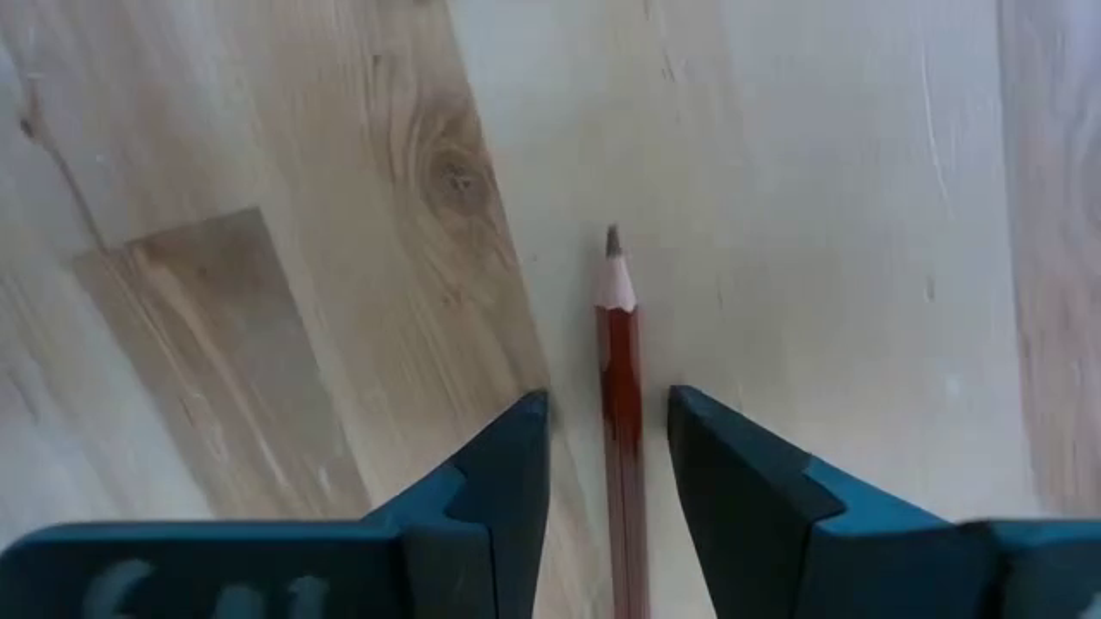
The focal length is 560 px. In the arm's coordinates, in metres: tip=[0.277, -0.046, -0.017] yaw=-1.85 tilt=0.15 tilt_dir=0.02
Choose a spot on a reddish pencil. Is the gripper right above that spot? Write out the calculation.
Reddish pencil: at (616, 306)
Going straight down, the gripper lands at: (607, 412)
Gap right in the image ≈ 0.001 m
Gap up in the image ≈ 0.022 m
Image right, in the arm's axes = (cos(yaw), sin(yaw)) = (cos(-1.85), sin(-1.85)) = (-0.276, -0.961)
Image up, in the arm's axes = (-sin(yaw), cos(yaw)) = (0.961, -0.276)
Move = gap right × image right + gap up × image up = 0.001 × (-0.276, -0.961) + 0.022 × (0.961, -0.276) = (0.021, -0.007) m
New position = tip + move = (0.277, -0.046) + (0.021, -0.007) = (0.298, -0.053) m
Distance to move = √(0.021² + (-0.007)²) = 0.022 m
Lined up (within 0.02 m)? 0.022 ≥ 0.02, so no
